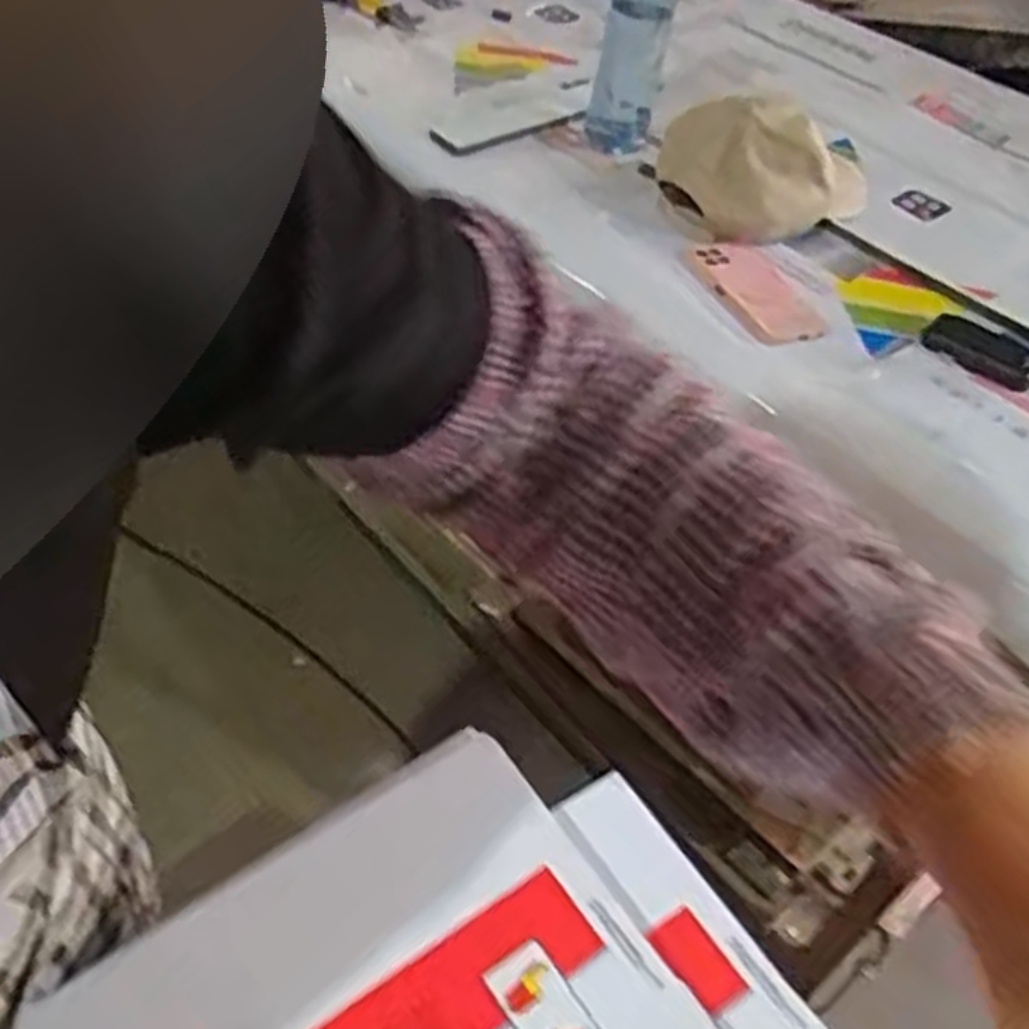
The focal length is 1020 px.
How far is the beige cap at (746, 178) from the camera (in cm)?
111.6
